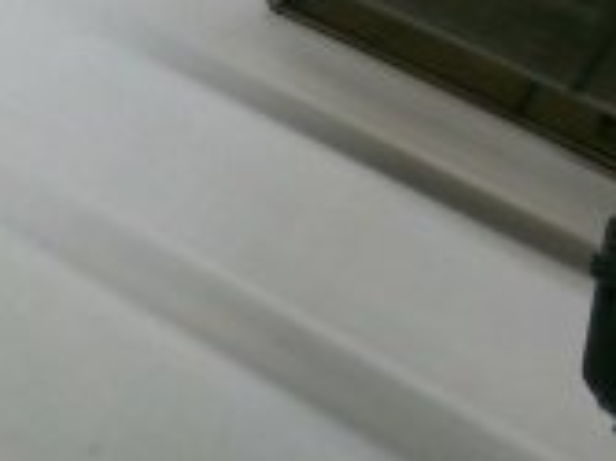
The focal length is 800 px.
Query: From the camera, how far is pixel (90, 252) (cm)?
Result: 18.3
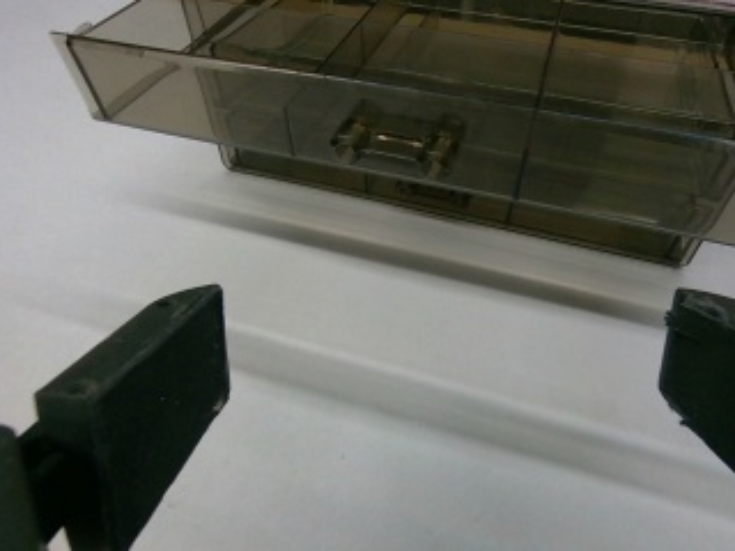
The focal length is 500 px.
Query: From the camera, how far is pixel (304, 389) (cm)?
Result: 18.1
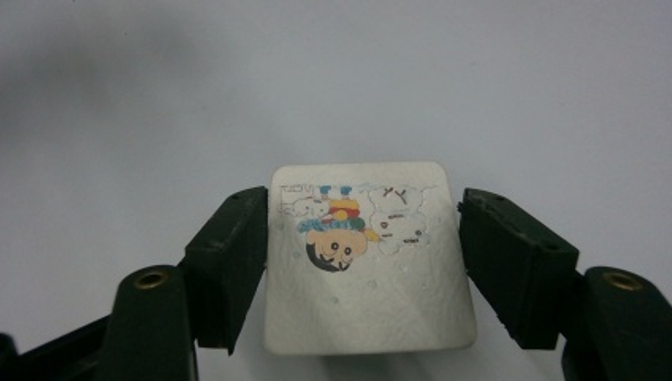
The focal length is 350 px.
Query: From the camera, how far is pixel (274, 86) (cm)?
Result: 17.9
